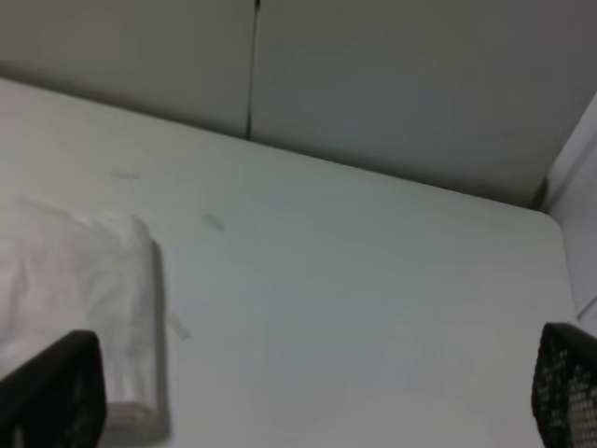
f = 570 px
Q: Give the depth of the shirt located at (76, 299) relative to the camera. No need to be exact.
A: The camera is 513 millimetres from the shirt located at (76, 299).
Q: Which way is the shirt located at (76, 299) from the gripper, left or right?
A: Left.
